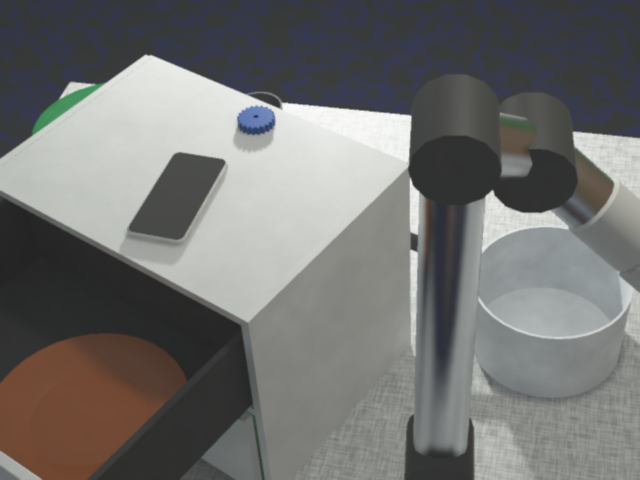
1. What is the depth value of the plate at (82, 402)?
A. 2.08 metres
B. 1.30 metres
B. 1.30 metres
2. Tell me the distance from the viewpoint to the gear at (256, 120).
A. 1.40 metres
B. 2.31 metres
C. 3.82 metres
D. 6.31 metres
A. 1.40 metres
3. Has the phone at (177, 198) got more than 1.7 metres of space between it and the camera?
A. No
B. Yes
A. No
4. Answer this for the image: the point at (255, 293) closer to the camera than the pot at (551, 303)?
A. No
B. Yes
B. Yes
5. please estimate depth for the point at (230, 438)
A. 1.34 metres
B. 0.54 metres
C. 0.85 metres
A. 1.34 metres
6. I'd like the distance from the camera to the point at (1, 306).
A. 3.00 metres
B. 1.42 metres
B. 1.42 metres
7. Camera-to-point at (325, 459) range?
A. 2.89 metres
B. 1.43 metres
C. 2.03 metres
B. 1.43 metres
